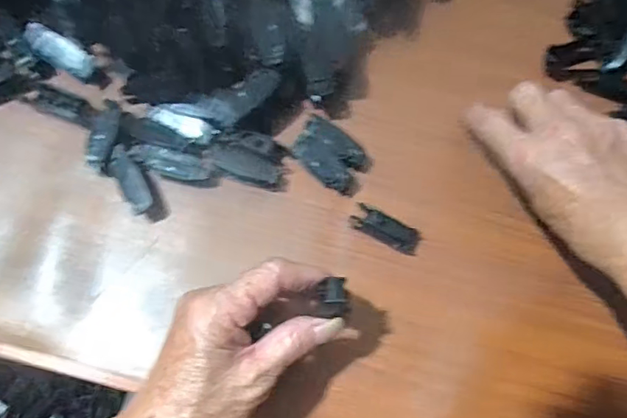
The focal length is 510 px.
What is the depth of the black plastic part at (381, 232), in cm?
35.5
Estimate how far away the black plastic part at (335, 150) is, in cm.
35.9
